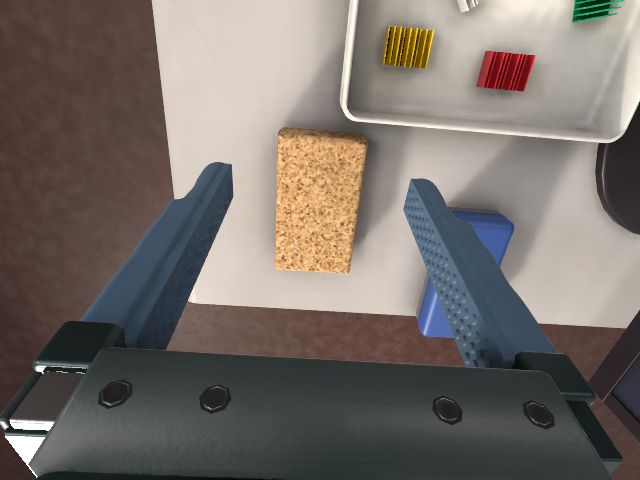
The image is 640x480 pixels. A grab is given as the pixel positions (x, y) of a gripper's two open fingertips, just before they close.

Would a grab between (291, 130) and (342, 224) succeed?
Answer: No

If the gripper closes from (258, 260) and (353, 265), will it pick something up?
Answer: No

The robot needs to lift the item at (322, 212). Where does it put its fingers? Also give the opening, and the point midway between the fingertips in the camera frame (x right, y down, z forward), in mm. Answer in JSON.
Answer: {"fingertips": [[264, 196], [368, 202]], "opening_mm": 83, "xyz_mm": [-2, -32, 287]}

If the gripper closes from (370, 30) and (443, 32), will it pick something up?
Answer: Yes

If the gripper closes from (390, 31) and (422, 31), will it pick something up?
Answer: No

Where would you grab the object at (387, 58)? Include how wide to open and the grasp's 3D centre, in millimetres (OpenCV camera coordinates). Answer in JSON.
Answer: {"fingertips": [[398, 83], [411, 7]], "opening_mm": 45, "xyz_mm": [56, -128, 238]}

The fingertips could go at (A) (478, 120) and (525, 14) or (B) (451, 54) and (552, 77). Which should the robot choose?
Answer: B

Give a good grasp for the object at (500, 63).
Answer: [[500, 101], [506, 35]]

